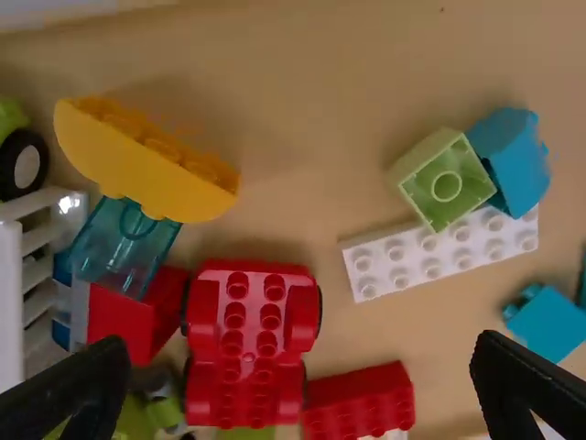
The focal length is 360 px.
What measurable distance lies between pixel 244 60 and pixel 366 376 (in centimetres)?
18.0

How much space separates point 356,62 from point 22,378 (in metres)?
0.18

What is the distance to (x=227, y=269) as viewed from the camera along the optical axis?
0.519 feet

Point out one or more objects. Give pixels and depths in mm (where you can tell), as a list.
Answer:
- green block [446, 179]: 151 mm
- white plate [439, 252]: 175 mm
- orange-yellow curved block [147, 160]: 124 mm
- clear blue block [126, 240]
- blocks [298, 386]: 180 mm

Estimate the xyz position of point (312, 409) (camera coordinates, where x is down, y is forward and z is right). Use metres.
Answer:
(0.103, 0.197, 0.007)

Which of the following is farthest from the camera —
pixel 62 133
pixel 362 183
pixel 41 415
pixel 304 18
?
pixel 362 183

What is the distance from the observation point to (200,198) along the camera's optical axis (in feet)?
0.43

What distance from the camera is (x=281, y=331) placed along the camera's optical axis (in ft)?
0.55

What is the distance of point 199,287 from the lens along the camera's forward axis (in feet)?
0.51

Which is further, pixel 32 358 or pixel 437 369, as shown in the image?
pixel 437 369

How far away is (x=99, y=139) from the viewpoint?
12.1 centimetres

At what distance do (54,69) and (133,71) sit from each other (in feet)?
0.10

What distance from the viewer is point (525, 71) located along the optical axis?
157 mm

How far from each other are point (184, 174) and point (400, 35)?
0.10 meters

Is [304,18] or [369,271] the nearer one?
[304,18]

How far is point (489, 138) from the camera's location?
14.9 cm

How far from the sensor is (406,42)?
5.82 inches

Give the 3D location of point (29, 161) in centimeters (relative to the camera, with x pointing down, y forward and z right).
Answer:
(-2.4, 13.9, -10.7)
